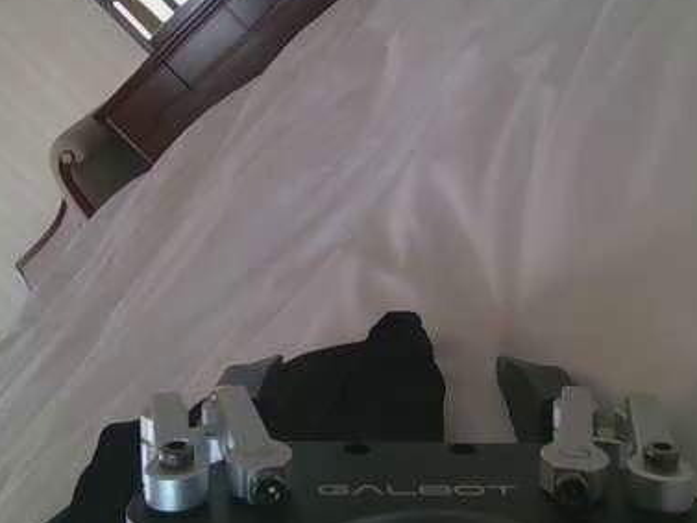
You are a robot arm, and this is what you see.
How far away does pixel column 13, row 61 sit from the point where this was shot in millimetres?
about 3409 millimetres
Ranking pixel column 28, row 95 and pixel column 230, row 261 by distance from the camera, which comes out farther?
pixel column 28, row 95
Distance of pixel column 28, row 95 relative to pixel column 52, row 414 in millimetres?
about 3433 millimetres
